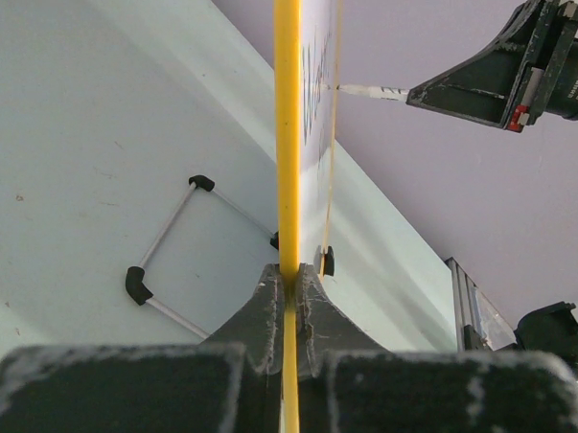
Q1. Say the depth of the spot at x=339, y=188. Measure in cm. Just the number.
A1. 64.3

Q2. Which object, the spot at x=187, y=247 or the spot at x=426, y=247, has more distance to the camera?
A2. spot at x=426, y=247

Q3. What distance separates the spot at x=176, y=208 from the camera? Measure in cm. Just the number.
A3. 34.5

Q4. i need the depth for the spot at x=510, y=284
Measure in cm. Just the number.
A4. 81.8

